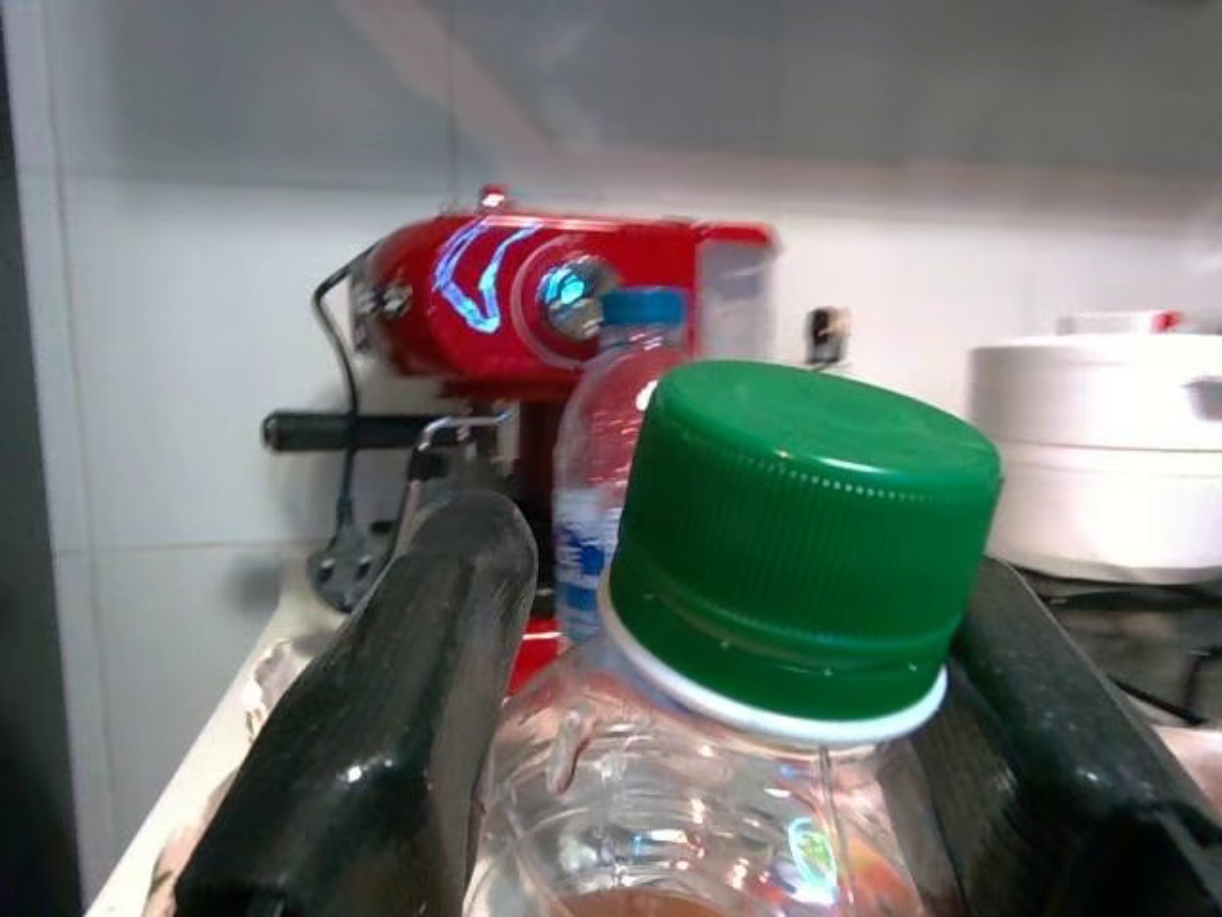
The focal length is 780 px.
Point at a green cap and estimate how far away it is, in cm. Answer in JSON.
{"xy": [808, 511], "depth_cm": 5.7}
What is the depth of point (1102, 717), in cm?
6.2
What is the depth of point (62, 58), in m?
0.522
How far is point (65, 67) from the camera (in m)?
0.523
